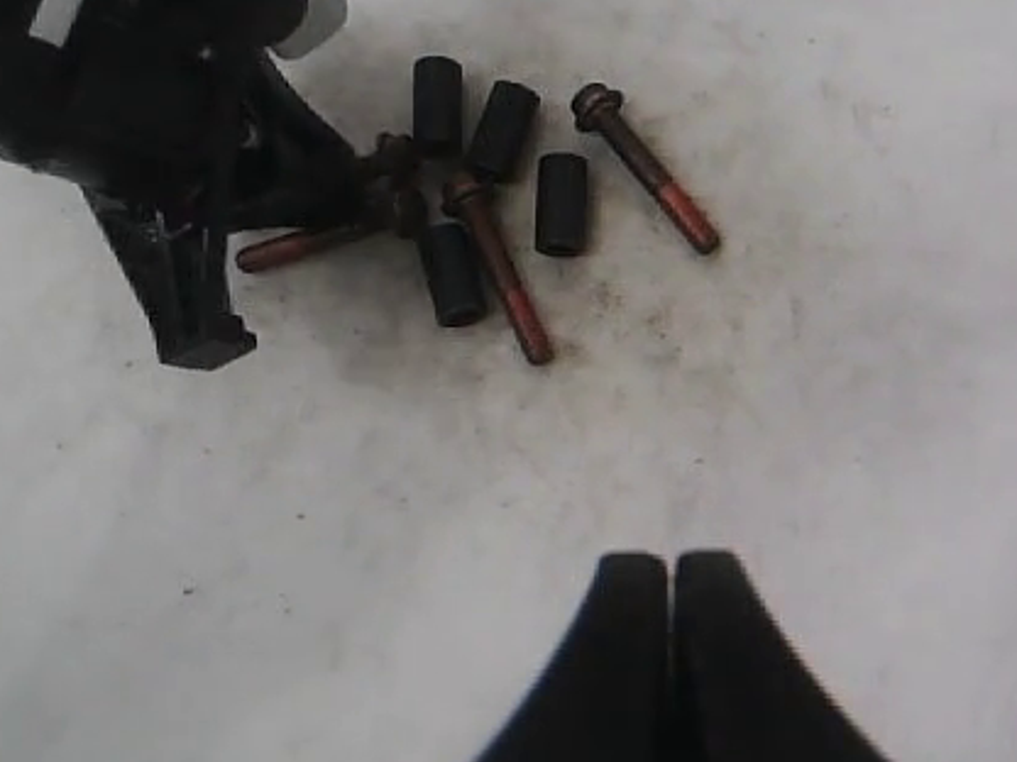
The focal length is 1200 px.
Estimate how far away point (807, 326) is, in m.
0.401
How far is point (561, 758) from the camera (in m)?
0.079
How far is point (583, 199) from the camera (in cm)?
41.9
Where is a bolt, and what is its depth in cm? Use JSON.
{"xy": [600, 108], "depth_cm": 42.3}
